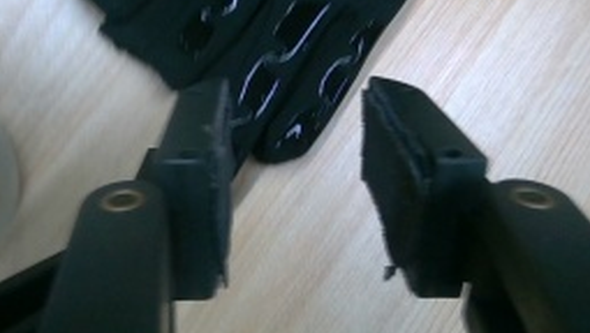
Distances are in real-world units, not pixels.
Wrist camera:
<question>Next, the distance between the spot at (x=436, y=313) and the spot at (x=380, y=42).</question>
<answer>Roughly 9.2 centimetres.</answer>
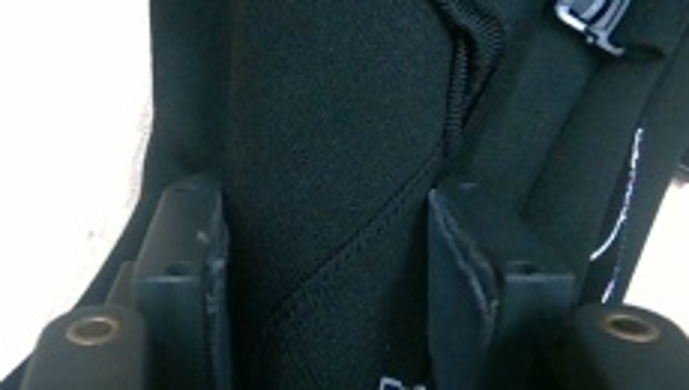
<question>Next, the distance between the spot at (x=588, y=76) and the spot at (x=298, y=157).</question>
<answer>Roughly 4.7 centimetres.</answer>
